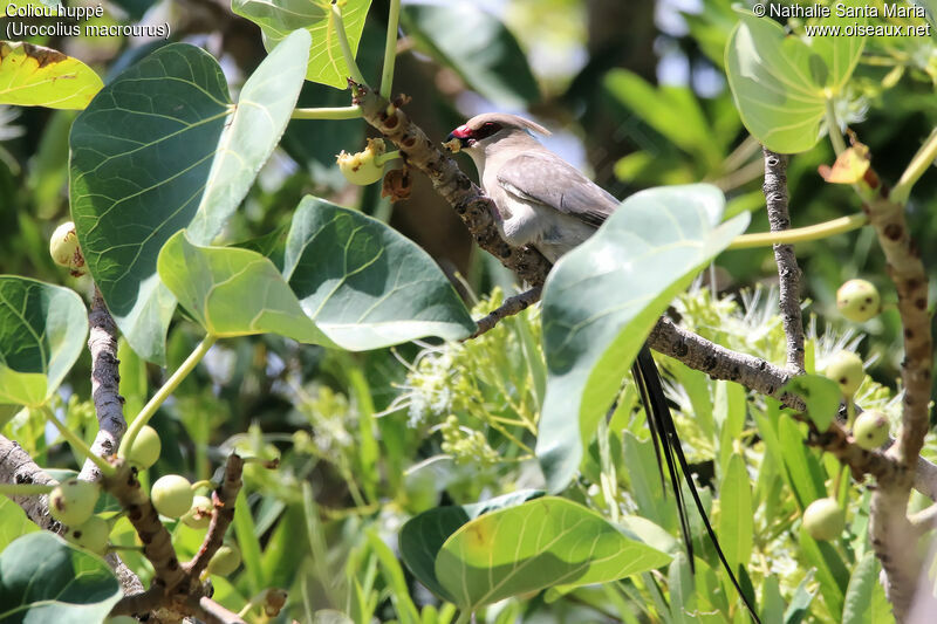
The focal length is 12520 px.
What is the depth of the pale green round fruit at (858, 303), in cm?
624.2
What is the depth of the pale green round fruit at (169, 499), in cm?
628.4
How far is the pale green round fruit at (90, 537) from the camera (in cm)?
626.2
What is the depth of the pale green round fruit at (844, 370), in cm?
625.4
